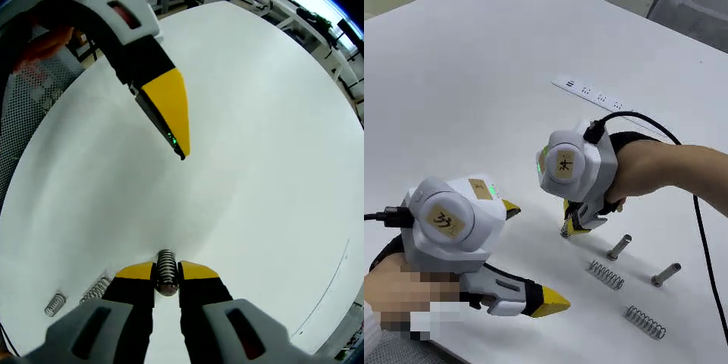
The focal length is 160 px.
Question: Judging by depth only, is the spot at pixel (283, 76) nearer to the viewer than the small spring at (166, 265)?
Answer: No.

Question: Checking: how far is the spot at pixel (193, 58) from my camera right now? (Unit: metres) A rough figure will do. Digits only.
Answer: 0.17

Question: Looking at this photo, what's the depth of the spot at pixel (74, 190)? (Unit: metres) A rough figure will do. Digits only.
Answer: 0.13

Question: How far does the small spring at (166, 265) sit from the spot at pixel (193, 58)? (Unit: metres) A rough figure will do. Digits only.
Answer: 0.24

